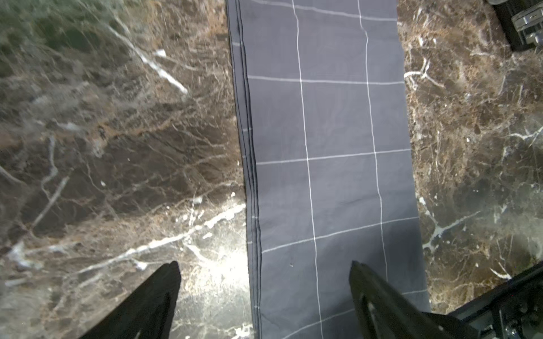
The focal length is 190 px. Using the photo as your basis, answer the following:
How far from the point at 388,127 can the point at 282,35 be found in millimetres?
178

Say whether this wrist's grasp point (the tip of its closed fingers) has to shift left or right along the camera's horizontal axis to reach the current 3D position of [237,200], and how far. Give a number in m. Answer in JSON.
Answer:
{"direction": "left", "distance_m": 0.032}

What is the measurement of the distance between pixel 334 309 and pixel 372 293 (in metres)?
0.182

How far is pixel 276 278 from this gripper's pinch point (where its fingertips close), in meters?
0.126

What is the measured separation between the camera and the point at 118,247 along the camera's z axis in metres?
0.166

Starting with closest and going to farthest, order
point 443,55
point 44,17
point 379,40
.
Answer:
point 44,17 < point 379,40 < point 443,55

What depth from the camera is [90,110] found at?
0.165m

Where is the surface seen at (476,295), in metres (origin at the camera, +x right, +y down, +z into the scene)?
(0.325, 0.189, 0.295)

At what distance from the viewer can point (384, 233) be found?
0.244 meters

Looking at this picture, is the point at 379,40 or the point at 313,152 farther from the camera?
the point at 379,40

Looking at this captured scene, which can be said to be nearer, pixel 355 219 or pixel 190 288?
pixel 190 288

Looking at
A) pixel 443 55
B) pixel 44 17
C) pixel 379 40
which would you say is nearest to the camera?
pixel 44 17

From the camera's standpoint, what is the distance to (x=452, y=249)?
0.286 m

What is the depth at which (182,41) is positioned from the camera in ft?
0.622

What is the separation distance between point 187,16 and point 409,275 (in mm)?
397

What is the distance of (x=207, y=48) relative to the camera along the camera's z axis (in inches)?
7.71

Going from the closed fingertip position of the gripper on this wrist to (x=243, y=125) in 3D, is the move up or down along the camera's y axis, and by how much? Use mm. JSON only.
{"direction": "up", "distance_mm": 91}

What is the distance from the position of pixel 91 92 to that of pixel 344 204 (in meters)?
0.275

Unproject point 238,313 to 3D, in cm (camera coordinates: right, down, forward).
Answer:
(-3.0, 14.1, 19.2)

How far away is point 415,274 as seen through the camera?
260 millimetres

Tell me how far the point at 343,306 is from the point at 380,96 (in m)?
0.252

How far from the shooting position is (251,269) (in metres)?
0.198

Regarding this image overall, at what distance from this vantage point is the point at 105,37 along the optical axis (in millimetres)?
171

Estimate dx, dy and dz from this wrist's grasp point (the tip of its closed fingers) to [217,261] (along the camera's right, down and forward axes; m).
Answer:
(-0.050, 0.038, 0.094)

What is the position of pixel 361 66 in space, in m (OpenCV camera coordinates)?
(0.121, -0.121, 0.248)

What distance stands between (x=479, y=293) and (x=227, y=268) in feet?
1.308

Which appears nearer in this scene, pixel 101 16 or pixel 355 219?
pixel 101 16
